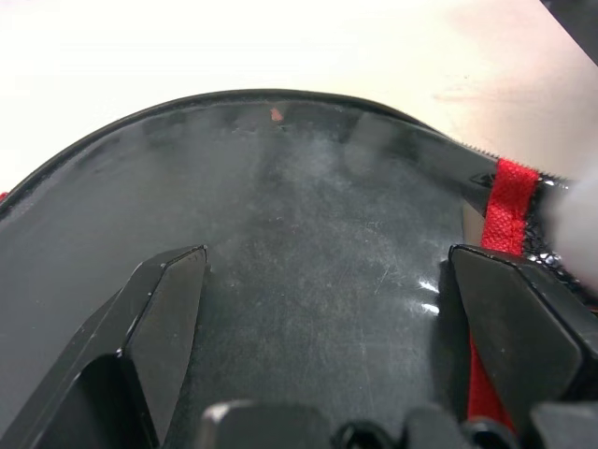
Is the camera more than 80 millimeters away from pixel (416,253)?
yes
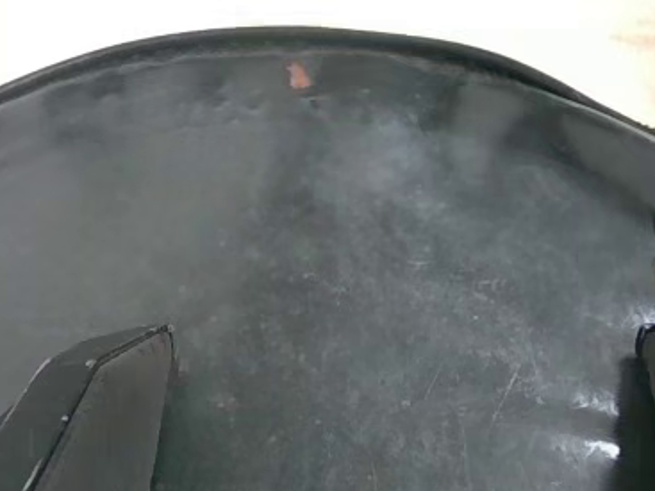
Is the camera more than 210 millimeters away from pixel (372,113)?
no
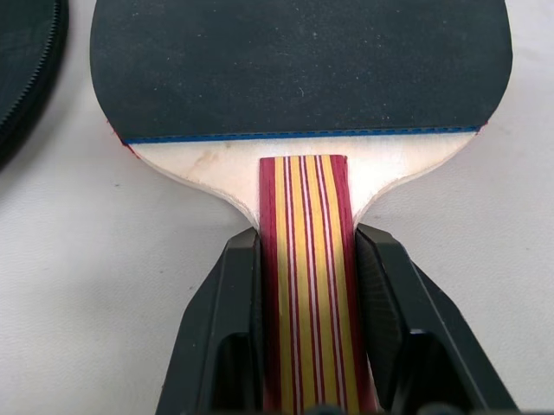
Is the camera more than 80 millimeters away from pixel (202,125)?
yes
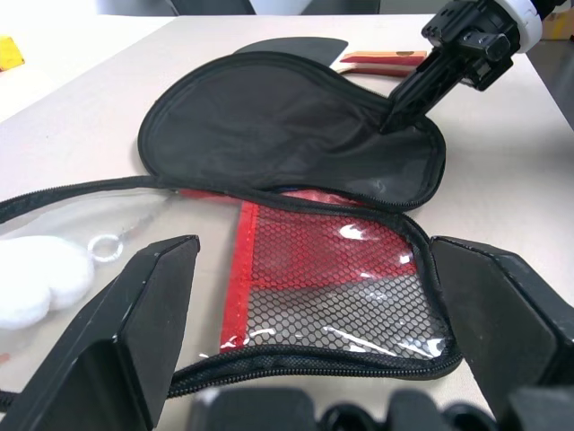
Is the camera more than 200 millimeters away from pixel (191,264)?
no
